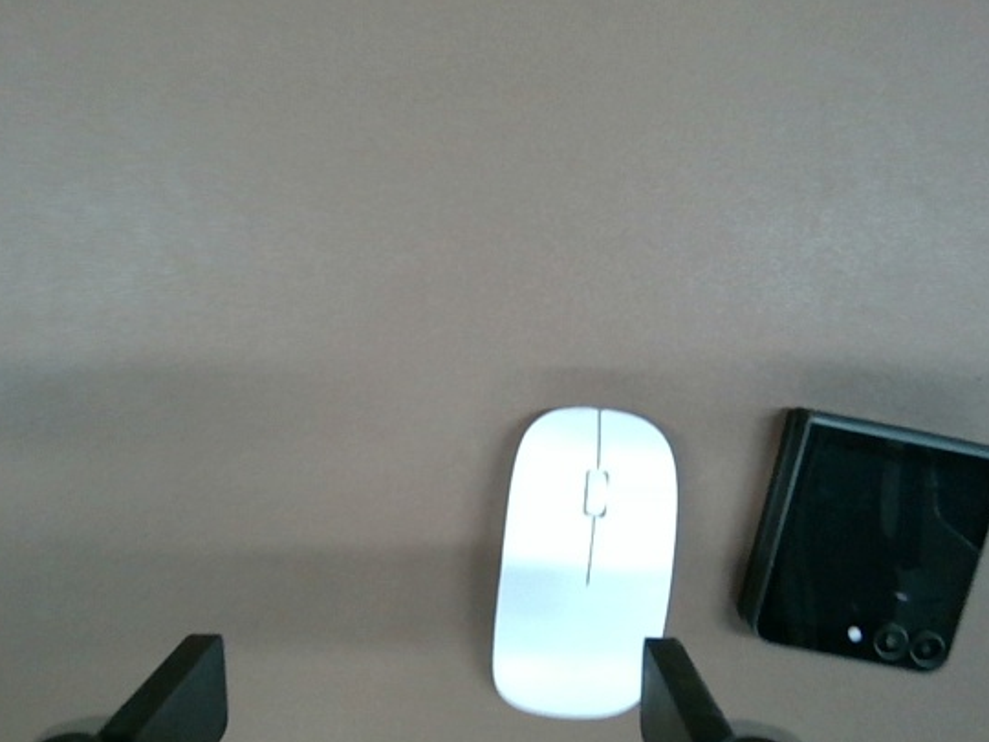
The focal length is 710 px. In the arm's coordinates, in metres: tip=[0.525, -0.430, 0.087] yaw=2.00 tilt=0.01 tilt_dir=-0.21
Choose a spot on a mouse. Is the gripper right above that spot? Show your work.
Mouse: at (588, 545)
Where the gripper would land: (451, 559)
Error right in the picture ≈ 0.046 m
Error up in the picture ≈ 0.012 m
Picture right, in the arm's axes = (cos(yaw), sin(yaw)) = (cos(2.00), sin(2.00)) = (-0.416, 0.909)
Picture up, in the arm's axes = (-sin(yaw), cos(yaw)) = (-0.909, -0.416)
Move = error right × picture right + error up × picture up = 0.046 × (-0.416, 0.909) + 0.012 × (-0.909, -0.416) = (-0.030, 0.037) m
New position = tip + move = (0.525, -0.430) + (-0.030, 0.037) = (0.495, -0.393) m
Distance to move = √((-0.030)² + 0.037²) = 0.048 m
Lined up (within 0.02 m)? 0.048 ≥ 0.02, so no
